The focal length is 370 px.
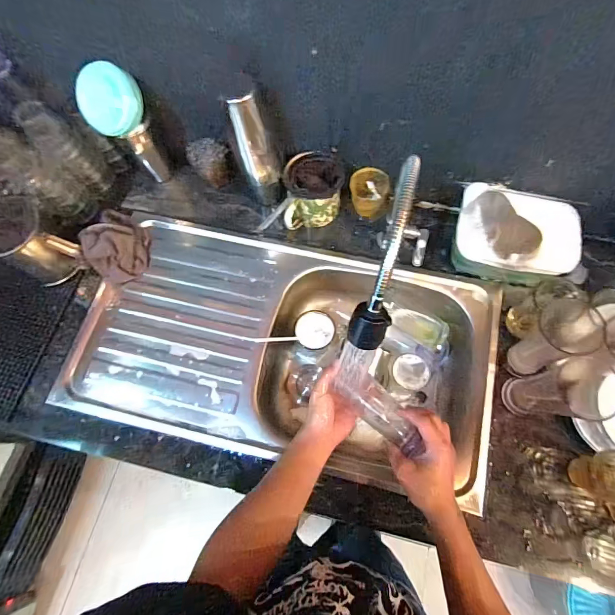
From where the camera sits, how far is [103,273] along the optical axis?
711mm

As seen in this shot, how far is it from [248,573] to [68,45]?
87.3cm

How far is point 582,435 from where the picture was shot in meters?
0.55

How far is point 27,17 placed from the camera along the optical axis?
64.2 centimetres

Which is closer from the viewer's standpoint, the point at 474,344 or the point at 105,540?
the point at 474,344

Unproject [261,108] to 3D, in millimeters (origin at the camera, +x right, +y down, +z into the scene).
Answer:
(-72, -317, 602)

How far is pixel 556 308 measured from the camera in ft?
1.88

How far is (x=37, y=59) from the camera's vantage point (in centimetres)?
68.6

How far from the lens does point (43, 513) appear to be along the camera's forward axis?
122.7 centimetres

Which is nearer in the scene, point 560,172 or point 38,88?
point 560,172

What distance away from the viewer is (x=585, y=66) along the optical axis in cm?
51.2

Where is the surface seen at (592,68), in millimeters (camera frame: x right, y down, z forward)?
(399, -332, 508)

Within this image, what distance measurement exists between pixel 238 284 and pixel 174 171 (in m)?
0.30

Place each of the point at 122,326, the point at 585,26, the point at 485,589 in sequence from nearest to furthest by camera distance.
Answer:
the point at 485,589, the point at 585,26, the point at 122,326

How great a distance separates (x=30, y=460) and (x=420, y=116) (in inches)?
56.38

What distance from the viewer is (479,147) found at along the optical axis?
24.90 inches

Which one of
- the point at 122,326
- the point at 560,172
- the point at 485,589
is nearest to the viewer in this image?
the point at 485,589

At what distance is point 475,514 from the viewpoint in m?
0.54

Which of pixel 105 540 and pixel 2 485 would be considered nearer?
pixel 2 485

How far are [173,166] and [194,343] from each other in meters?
0.39

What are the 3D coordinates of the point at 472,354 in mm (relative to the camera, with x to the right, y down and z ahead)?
(300, 87, 648)

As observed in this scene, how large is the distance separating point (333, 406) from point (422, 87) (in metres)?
0.54

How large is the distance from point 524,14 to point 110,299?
32.05 inches
